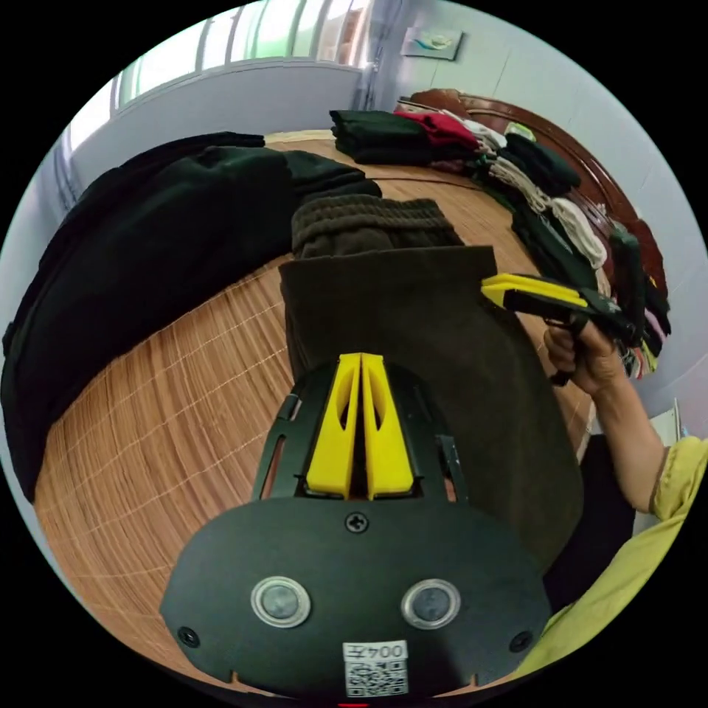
how far behind the point at (268, 405), depth-wise, is the point at (243, 221)?
3.0 cm.
how far behind the point at (434, 316), depth-wise, is the point at (502, 240)?
22.1 cm.
Now find how far the point at (459, 268) is from the point at (268, 405).
25.6 cm.
camera to the point at (356, 249) distance pls
20.1 cm.
How far is the point at (459, 268) from where the picture was taken?
21.4 cm.
